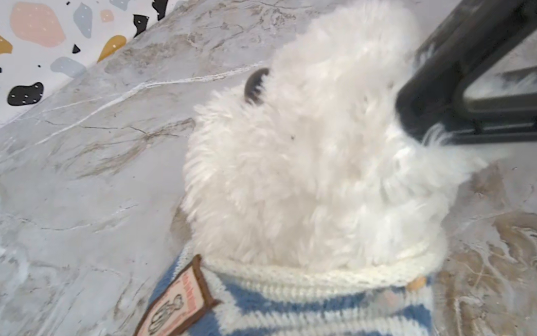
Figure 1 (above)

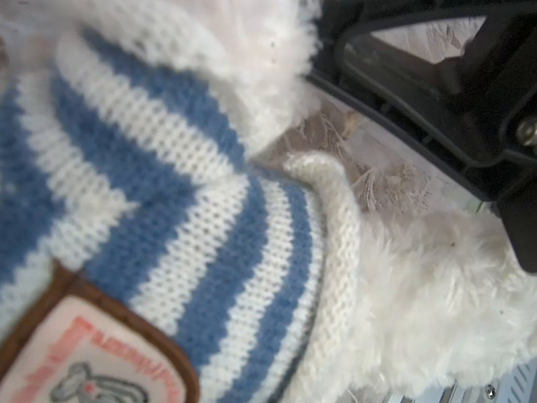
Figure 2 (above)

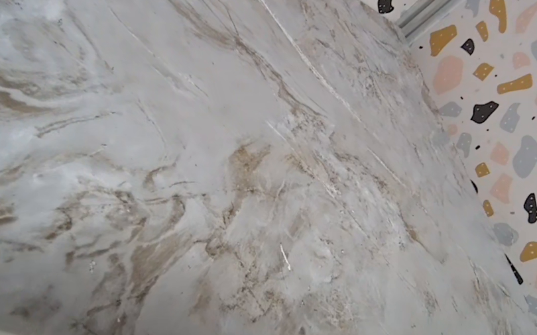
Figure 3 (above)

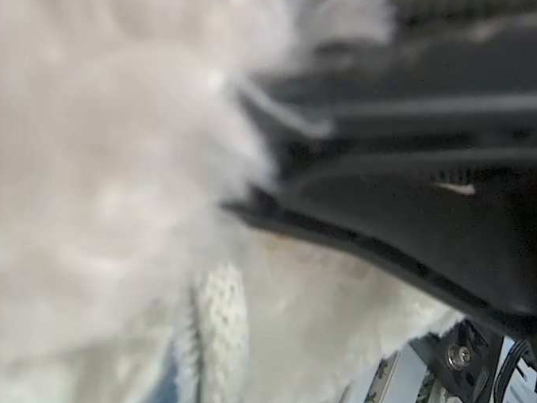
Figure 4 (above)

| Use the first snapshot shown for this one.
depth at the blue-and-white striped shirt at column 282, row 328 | 8.9 cm |
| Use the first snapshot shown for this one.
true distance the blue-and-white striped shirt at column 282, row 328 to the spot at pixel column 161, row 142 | 33.2 cm |
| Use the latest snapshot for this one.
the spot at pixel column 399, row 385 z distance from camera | 29.6 cm |
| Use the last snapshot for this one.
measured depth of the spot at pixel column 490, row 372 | 32.9 cm |
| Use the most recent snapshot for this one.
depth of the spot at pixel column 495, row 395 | 33.0 cm |
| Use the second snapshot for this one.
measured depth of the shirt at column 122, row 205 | 5.7 cm |
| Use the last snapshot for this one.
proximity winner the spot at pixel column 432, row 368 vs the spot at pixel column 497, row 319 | the spot at pixel column 497, row 319 |
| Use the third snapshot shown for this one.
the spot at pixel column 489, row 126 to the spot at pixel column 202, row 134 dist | 62.2 cm |
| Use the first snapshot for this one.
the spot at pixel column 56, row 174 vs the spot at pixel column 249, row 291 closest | the spot at pixel column 249, row 291 |
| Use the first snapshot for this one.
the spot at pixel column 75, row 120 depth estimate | 45.8 cm |
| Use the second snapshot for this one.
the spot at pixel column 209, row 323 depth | 6.4 cm |
